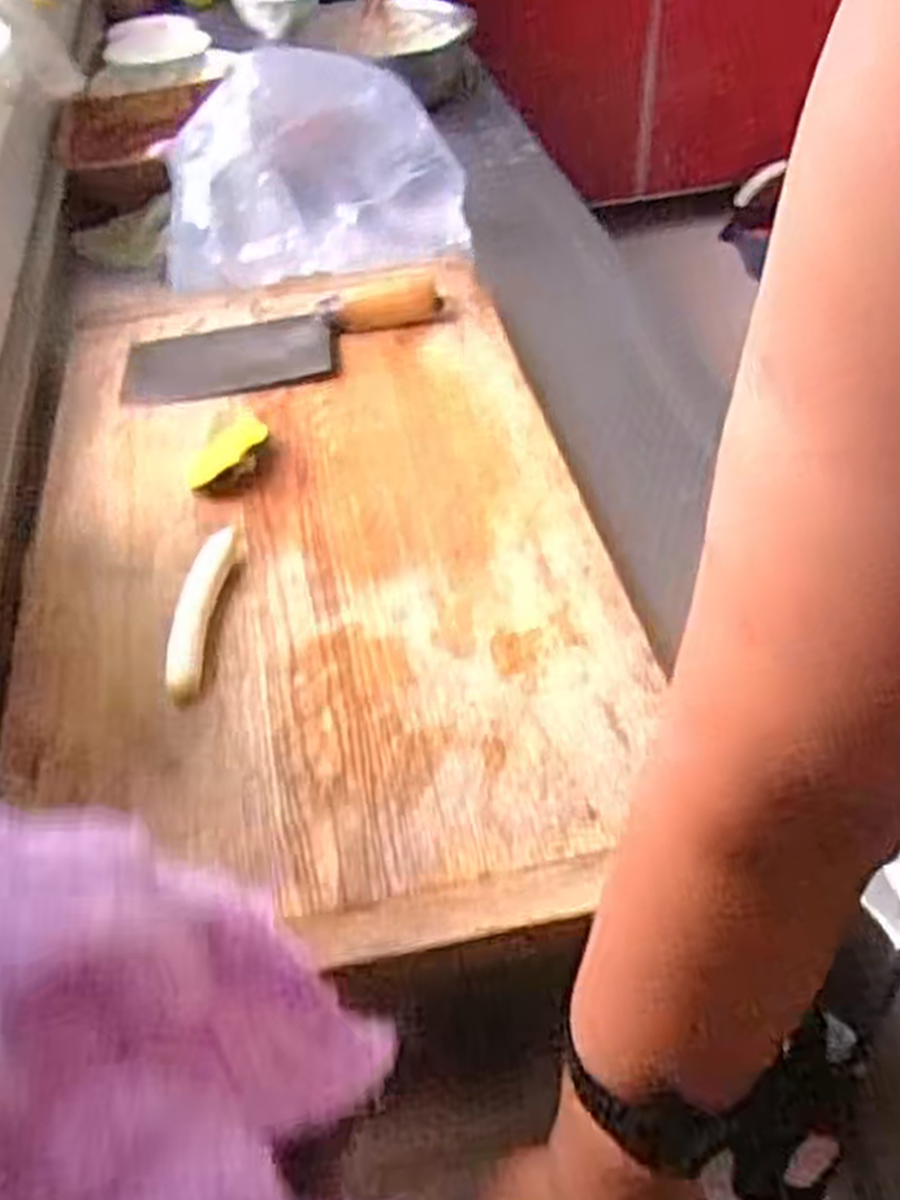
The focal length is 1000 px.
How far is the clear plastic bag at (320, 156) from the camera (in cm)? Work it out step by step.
Edge pixels: (167, 165), (463, 167)
Actual size ≈ 24.2 cm
Size in pixels = √((463 − 167)² + (167 − 165)²) = 296 px
Depth = focal length × actual size / size in pixels = 1000 × 24.2 / 296 = 81.8 cm
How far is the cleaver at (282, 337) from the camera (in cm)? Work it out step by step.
Edge pixels: (121, 387), (446, 307)
Actual size ≈ 24.7 cm
Size in pixels = √((446 − 121)² + (387 − 307)²) = 335 px
Depth = focal length × actual size / size in pixels = 1000 × 24.7 / 335 = 73.7 cm
